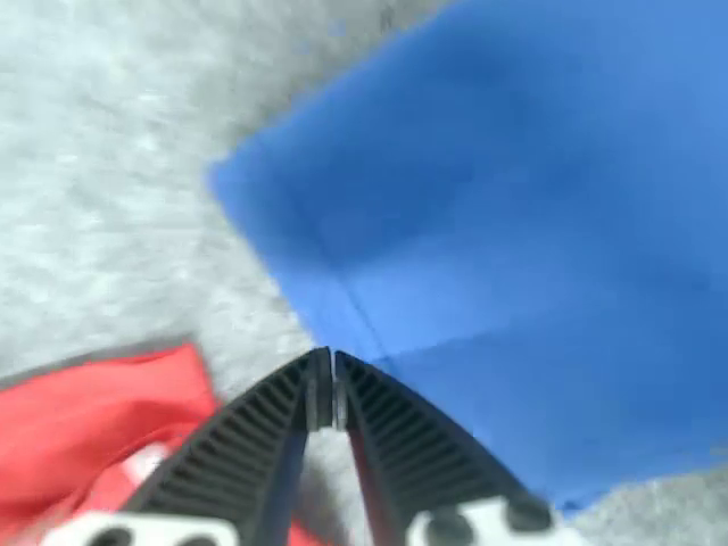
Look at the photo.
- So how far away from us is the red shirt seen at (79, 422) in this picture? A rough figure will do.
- Around 179 mm.
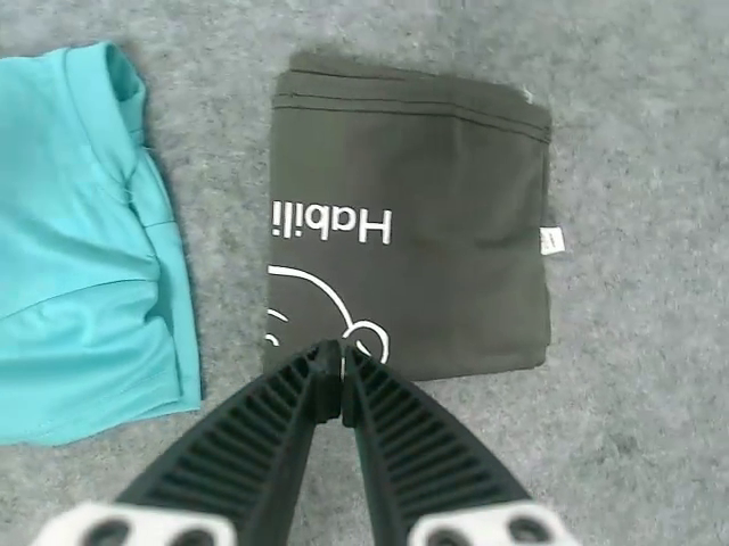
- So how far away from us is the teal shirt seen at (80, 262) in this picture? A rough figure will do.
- Around 266 mm.
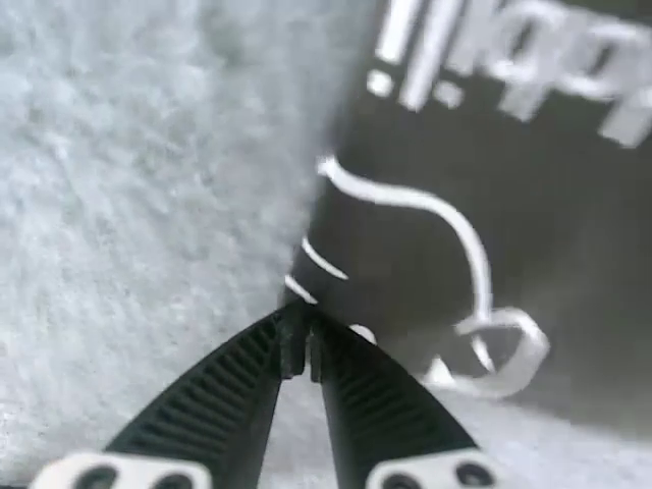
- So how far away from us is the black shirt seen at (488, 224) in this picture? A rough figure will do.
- Around 115 mm.
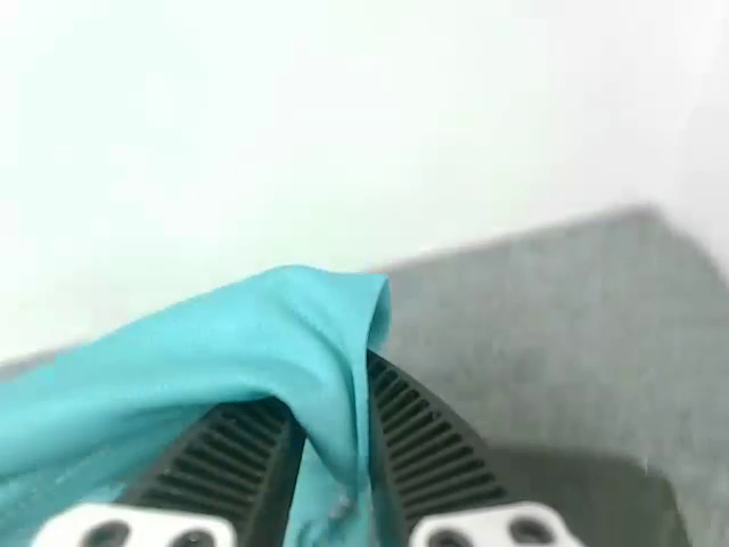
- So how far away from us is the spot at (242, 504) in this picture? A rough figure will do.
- Around 85 mm.
